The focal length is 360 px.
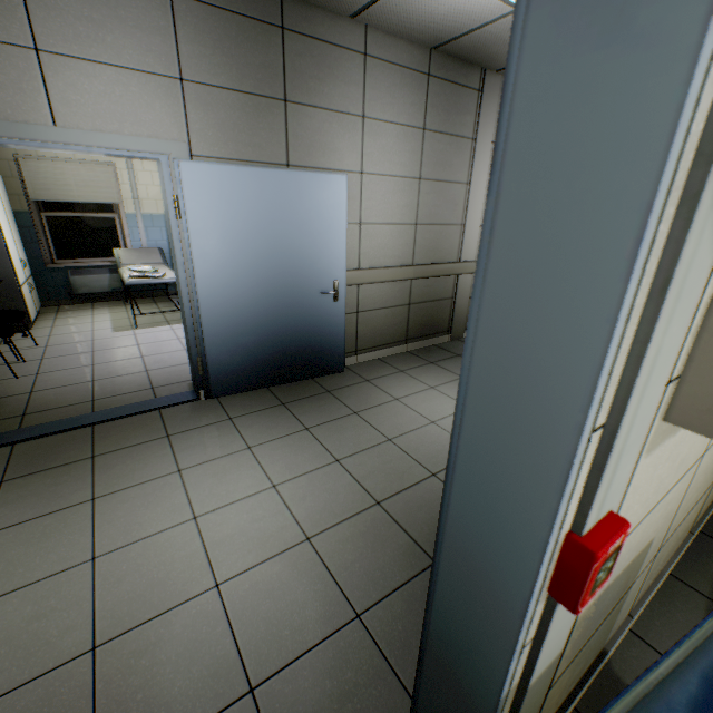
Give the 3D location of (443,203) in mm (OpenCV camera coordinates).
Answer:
(1080, -1892, 4402)

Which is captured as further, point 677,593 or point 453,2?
point 453,2

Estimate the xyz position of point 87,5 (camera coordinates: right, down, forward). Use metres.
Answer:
(-1.69, -2.20, 2.23)

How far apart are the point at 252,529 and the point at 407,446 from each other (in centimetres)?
131

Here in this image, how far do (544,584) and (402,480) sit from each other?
193cm

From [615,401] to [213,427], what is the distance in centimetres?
304

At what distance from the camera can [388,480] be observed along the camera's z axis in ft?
8.15

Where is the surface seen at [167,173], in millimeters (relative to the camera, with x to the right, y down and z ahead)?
(-1450, -1408, 2738)

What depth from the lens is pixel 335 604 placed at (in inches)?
66.6

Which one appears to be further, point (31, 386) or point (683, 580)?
point (31, 386)

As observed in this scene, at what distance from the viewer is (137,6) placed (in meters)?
2.36

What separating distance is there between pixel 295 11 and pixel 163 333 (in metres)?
4.15

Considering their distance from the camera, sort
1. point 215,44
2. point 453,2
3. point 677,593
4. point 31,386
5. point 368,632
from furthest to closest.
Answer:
point 31,386 → point 453,2 → point 215,44 → point 677,593 → point 368,632

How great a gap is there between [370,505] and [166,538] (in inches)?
46.8

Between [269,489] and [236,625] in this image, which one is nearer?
[236,625]

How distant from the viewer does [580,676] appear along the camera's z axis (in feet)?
4.44

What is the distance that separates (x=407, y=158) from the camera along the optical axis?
390cm

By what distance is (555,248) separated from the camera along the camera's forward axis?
0.47 metres

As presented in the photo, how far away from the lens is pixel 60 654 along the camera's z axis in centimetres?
147

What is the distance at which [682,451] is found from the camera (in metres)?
0.99

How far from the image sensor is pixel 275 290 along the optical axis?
3.37m

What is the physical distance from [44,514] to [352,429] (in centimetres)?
208

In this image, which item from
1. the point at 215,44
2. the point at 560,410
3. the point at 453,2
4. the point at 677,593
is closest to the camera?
the point at 560,410
